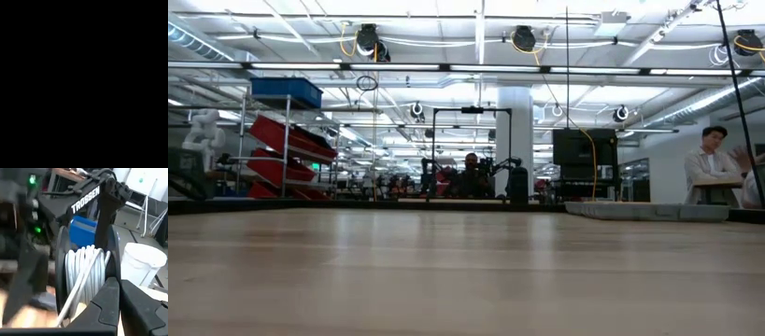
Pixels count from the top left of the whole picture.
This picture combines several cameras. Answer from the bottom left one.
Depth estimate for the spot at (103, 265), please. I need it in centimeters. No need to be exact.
12
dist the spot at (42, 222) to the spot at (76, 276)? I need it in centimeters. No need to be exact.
23
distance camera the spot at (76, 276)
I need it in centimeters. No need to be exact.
12
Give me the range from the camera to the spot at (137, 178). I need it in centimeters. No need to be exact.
465
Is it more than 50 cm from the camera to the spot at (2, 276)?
No
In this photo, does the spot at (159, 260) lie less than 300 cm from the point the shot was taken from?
Yes
